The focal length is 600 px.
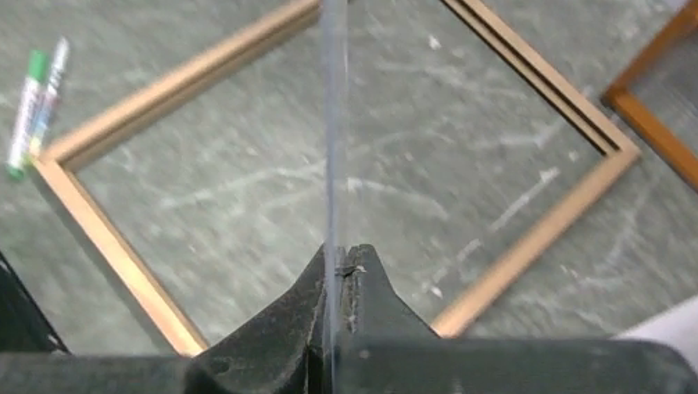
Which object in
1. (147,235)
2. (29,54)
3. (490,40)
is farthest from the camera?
(490,40)

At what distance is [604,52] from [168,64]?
0.453 meters

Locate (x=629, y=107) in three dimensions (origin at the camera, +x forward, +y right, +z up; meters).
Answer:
(0.590, 0.282, 0.090)

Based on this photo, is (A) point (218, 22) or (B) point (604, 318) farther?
(A) point (218, 22)

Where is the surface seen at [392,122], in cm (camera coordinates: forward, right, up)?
(57.4, 4.1, 7.1)

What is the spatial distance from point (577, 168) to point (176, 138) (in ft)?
1.247

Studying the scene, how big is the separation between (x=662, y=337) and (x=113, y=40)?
22.51 inches

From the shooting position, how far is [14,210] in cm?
50.4

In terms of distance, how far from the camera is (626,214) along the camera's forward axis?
1.858ft

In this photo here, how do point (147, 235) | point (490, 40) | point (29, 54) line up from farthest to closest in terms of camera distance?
point (490, 40)
point (29, 54)
point (147, 235)

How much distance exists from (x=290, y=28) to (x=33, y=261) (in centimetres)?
31.1

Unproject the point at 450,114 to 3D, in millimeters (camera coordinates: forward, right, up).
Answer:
(585, 99, 81)

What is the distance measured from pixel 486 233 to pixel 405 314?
462 mm

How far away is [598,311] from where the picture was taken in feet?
1.728

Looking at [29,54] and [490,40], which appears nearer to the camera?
[29,54]

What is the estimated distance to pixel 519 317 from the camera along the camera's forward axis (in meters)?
0.516

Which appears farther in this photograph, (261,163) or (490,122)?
(490,122)

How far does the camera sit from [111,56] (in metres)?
0.567

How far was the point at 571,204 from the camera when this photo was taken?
552mm

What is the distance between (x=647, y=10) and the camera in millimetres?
668

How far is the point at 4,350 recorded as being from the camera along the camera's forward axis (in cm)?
45.1

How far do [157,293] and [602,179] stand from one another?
1.350 ft

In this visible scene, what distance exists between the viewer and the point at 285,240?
52.0cm
